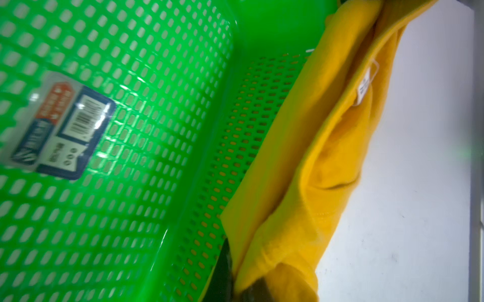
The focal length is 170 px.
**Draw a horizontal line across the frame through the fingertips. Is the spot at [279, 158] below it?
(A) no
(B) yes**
A

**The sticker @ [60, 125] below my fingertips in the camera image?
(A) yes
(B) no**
B

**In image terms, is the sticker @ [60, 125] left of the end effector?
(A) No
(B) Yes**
B

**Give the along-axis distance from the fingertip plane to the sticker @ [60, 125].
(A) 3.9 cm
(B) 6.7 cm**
A

